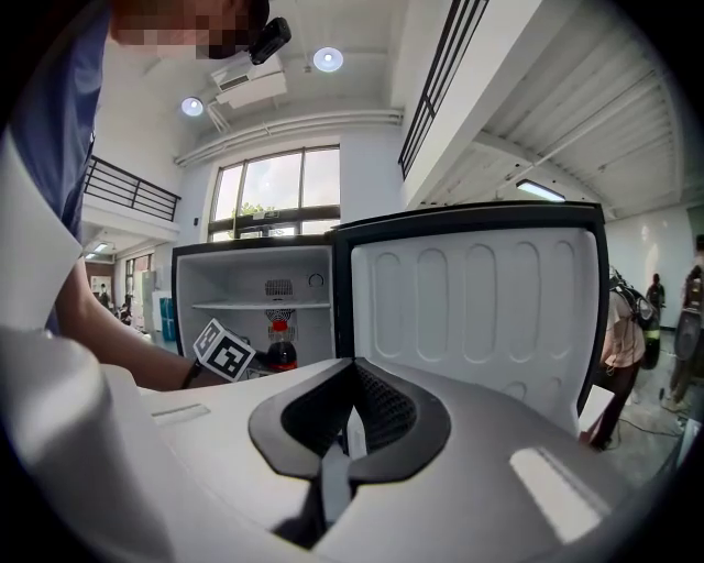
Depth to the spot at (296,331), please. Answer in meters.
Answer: Its depth is about 0.493 m.
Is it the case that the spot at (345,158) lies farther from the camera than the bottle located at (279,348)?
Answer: Yes.
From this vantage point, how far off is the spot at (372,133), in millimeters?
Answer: 3015 mm or so.
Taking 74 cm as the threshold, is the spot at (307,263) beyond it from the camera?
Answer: No.
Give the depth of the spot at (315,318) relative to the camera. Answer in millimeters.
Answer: I'd say 496 mm.
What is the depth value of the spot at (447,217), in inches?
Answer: The depth is 7.2 in.
